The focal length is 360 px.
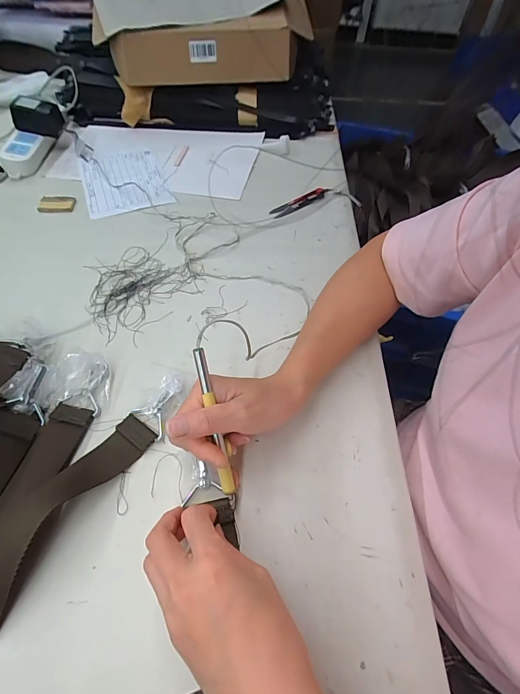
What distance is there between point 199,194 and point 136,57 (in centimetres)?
34.4

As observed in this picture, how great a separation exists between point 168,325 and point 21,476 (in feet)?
0.720

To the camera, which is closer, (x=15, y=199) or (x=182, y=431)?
(x=182, y=431)

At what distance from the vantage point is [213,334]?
0.441m

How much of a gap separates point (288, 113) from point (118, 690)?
93.1 centimetres

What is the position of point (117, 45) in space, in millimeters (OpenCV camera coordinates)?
(-279, -588, 729)

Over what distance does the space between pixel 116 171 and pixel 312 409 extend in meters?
0.579

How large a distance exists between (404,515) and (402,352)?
689 millimetres

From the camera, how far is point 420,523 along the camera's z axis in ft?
1.100

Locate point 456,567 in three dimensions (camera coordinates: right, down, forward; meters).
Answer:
(0.159, 0.179, 0.284)

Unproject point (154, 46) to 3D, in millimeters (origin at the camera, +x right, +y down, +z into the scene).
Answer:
(-204, -579, 722)

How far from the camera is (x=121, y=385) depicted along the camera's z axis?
389 mm

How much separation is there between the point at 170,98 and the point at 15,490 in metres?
0.793

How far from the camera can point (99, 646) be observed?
25.3cm

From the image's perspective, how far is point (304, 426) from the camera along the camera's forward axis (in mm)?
363

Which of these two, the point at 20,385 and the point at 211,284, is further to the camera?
the point at 211,284

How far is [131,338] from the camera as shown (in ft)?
1.418

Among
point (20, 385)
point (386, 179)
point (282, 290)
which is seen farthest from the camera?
point (386, 179)

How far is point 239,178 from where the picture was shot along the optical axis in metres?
0.680

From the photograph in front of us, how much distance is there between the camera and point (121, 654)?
9.85 inches

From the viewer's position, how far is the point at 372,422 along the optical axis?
36.4cm

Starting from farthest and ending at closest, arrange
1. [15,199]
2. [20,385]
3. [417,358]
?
[417,358] > [15,199] > [20,385]

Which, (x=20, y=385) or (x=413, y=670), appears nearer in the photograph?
(x=413, y=670)
